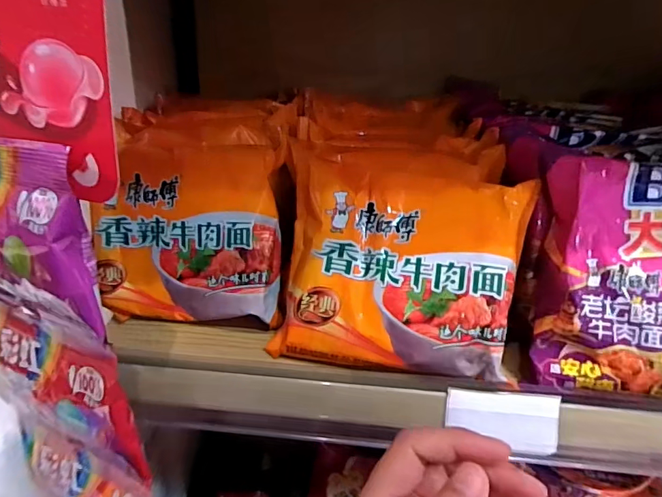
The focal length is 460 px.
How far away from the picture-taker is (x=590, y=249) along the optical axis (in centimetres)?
30.1

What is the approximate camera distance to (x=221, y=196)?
1.094 feet

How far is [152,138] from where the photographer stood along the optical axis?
0.369m

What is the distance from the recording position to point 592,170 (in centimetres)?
30.5

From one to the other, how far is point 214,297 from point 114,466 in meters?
0.131

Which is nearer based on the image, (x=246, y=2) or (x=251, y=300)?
(x=251, y=300)

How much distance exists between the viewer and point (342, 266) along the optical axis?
0.316 meters

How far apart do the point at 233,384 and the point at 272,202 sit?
0.139 meters

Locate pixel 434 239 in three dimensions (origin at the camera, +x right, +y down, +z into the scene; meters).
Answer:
(0.068, -0.006, 0.313)

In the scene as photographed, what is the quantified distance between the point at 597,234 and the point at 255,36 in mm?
447

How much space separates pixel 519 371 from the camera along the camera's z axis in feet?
1.110

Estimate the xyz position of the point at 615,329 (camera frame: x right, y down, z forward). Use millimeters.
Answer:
(174, 50, 297)

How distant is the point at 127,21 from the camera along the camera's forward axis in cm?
40.6

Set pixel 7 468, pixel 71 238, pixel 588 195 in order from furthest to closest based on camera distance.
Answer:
pixel 7 468 → pixel 588 195 → pixel 71 238

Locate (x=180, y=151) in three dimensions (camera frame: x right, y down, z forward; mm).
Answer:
(-117, -75, 346)

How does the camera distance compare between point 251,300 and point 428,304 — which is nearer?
point 428,304

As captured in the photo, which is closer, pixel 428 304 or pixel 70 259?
pixel 70 259

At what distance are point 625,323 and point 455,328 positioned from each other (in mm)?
101

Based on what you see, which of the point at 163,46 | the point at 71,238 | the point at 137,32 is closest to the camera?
the point at 71,238

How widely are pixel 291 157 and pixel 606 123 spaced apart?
1.004 ft

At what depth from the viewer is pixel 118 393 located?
25.0 centimetres

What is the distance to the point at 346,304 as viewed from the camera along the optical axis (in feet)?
1.022

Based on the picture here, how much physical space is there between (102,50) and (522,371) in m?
0.328
